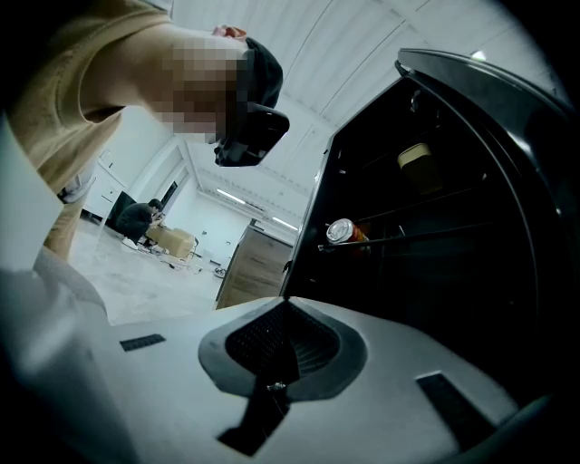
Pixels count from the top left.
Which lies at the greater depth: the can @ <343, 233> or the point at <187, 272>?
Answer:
The point at <187, 272>
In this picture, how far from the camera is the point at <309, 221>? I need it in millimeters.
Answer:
305 millimeters
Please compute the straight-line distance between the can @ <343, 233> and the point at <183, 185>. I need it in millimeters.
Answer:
3084 millimeters
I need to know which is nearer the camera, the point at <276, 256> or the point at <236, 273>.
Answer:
The point at <236, 273>
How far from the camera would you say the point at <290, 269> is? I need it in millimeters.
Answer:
275 millimeters
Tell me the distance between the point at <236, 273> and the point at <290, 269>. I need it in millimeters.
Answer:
560 millimeters
